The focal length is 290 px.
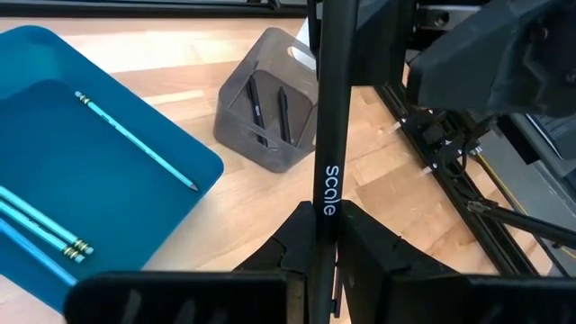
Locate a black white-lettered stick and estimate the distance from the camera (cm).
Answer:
[325, 126], 9.0 cm

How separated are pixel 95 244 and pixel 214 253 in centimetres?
12.1

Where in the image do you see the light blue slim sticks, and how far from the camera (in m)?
(135, 139), 0.354 m

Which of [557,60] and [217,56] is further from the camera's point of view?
[217,56]

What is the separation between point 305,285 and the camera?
61 mm

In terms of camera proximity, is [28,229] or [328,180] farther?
[28,229]

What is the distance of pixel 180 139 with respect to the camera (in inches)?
12.91

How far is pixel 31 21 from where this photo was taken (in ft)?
1.22

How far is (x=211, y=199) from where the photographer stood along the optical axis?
1.210ft

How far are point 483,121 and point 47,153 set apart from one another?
63.9 centimetres

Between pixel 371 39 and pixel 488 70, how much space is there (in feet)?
0.14

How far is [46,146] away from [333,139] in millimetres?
360

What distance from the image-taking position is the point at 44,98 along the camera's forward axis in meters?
0.34

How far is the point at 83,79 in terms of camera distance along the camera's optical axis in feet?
1.09

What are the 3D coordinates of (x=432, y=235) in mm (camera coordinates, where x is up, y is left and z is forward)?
(-123, -248, 507)

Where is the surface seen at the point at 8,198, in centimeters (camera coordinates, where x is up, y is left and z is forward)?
(-3.2, 27.0, 27.6)

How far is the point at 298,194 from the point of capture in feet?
1.41

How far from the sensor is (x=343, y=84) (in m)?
0.09

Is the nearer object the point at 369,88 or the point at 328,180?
the point at 328,180
